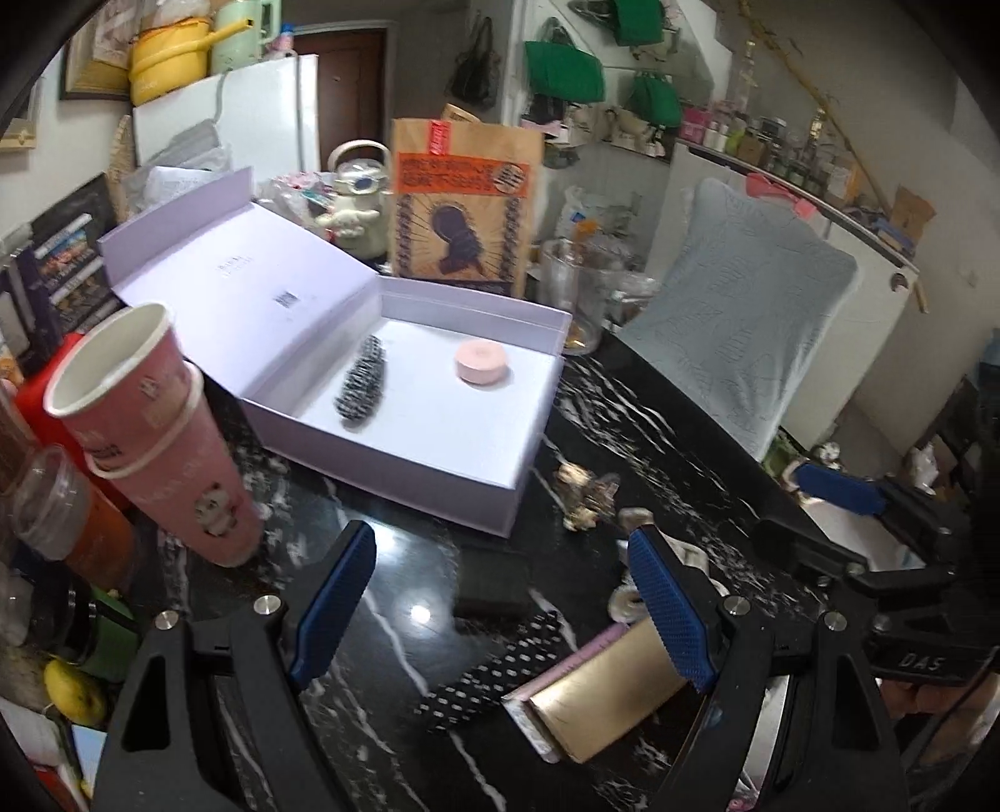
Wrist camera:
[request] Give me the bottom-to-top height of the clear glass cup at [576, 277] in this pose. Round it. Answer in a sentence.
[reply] As it sits, the clear glass cup at [576, 277] is 0.11 meters tall.
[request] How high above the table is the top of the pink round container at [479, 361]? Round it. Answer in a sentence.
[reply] The top of the pink round container at [479, 361] is 0.03 meters above the table.
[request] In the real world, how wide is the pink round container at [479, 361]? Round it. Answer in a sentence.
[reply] Side to side, the width of the pink round container at [479, 361] is about 0.05 meters.
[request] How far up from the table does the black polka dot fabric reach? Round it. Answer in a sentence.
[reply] In this pose, the height of the black polka dot fabric is 0.03 meters.
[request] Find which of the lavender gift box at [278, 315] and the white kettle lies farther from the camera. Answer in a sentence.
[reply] From the camera's viewpoint, the farther of the lavender gift box at [278, 315] and the white kettle is the white kettle.
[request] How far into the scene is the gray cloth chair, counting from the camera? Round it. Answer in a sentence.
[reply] The gray cloth chair sits 0.70 meters from the camera.
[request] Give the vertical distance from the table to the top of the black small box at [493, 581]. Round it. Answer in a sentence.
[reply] Measured up from the table, the highest point of the black small box at [493, 581] is at 0.04 meters.
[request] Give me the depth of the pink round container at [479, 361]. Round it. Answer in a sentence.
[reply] Measured from the camera, the pink round container at [479, 361] is 0.35 meters away.
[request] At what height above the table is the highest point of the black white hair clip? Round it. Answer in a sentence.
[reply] Measured up from the table, the highest point of the black white hair clip is at 0.04 meters.
